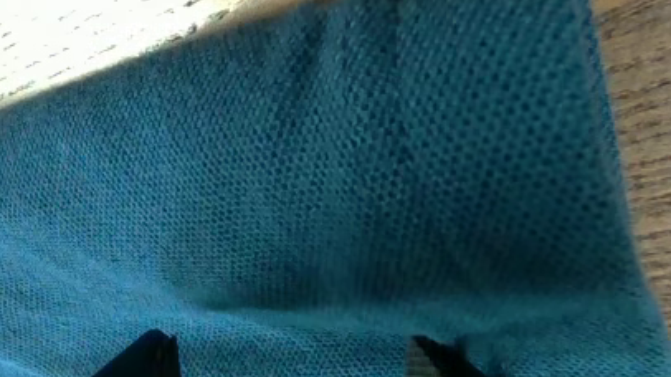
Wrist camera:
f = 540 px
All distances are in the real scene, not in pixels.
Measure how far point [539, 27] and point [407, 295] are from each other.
4.6 cm
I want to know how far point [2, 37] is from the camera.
10.2 cm
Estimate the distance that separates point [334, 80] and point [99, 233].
6.1 cm
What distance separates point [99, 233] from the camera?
10.6 cm
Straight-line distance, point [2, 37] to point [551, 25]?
10.1 cm
